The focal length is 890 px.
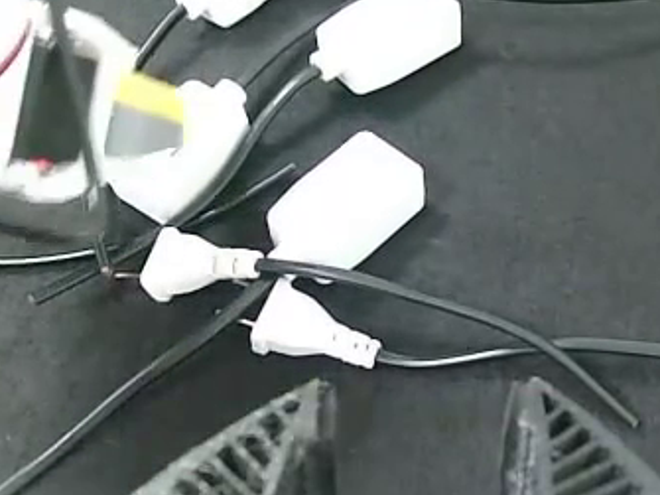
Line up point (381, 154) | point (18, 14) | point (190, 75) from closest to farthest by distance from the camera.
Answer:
1. point (18, 14)
2. point (381, 154)
3. point (190, 75)

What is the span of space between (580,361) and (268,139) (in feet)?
0.453

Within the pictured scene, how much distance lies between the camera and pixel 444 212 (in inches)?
11.75

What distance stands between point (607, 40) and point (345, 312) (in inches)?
5.59

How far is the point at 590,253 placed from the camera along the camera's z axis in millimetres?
281

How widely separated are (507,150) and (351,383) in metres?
0.099

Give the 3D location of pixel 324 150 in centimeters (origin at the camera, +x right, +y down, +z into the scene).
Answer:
(-0.2, -3.4, 32.1)

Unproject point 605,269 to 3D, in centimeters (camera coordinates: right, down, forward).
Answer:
(8.7, 0.7, 27.7)

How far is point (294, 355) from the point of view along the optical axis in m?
0.281

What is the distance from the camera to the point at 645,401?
254 mm

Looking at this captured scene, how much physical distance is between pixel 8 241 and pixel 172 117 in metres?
0.096

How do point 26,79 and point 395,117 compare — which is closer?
point 26,79

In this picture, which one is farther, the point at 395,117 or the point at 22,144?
the point at 395,117

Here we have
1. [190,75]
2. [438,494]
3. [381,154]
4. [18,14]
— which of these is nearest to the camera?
[18,14]

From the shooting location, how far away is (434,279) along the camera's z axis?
286 mm

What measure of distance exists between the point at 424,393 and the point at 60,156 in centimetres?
12.2

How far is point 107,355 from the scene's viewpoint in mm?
293

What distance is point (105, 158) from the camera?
0.257 meters

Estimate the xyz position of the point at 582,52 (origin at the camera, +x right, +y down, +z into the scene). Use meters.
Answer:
(0.092, -0.071, 0.323)

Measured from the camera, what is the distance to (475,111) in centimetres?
31.8

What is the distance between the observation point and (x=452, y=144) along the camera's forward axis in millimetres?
312

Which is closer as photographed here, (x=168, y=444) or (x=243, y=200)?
(x=168, y=444)

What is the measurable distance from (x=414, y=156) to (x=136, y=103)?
102 millimetres
